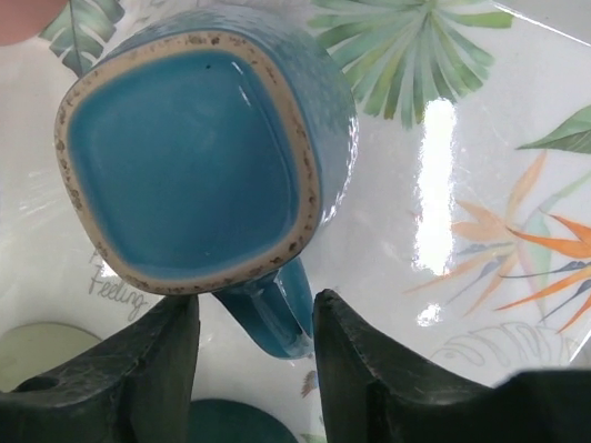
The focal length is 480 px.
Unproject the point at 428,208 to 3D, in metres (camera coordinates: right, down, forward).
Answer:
(0.054, -0.005, 0.201)

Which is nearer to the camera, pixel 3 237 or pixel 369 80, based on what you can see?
pixel 369 80

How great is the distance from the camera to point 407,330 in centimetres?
21.6

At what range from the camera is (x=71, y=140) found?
91mm

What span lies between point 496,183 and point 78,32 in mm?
176

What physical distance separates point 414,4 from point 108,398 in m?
0.17

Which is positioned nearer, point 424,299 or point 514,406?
point 514,406

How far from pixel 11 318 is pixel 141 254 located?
0.553 feet

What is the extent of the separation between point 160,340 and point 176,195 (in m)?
0.03

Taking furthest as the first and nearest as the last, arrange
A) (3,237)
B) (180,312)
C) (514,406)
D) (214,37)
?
1. (3,237)
2. (180,312)
3. (214,37)
4. (514,406)

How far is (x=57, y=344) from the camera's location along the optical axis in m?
0.21

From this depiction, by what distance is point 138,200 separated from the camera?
0.10 meters

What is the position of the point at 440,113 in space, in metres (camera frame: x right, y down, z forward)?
(0.056, -0.041, 0.191)

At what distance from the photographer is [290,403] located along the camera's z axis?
9.01 inches

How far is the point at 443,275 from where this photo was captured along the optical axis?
8.22 inches

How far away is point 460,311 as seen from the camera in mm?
213

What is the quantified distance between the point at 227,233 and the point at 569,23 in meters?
0.16

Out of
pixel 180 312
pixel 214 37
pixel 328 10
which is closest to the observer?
pixel 214 37

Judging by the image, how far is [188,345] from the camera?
0.12 meters

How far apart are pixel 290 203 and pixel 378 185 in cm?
11.1

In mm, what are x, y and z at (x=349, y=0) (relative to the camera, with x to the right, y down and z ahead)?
(19, -81, 181)

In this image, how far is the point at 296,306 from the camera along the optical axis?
137 mm

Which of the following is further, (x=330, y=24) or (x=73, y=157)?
(x=330, y=24)
